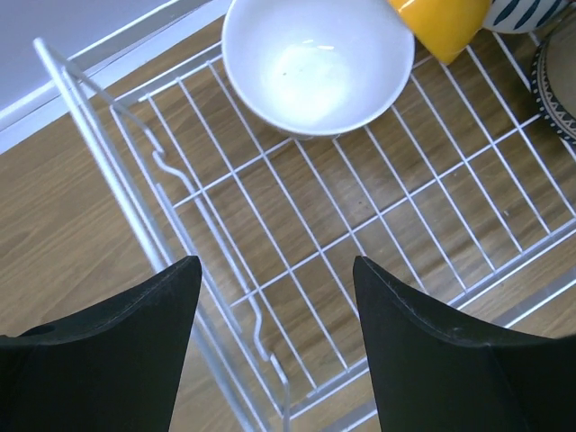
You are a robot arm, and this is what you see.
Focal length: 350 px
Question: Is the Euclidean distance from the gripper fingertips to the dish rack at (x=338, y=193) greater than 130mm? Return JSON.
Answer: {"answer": true}

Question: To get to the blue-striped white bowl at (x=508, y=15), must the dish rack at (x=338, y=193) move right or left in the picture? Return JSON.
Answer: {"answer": "right"}

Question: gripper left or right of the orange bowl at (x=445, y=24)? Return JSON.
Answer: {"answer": "left"}

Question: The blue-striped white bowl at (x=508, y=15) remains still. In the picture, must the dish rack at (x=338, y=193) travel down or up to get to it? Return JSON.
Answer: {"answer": "up"}

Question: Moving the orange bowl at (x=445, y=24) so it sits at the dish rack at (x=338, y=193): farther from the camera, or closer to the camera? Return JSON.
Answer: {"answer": "farther"}

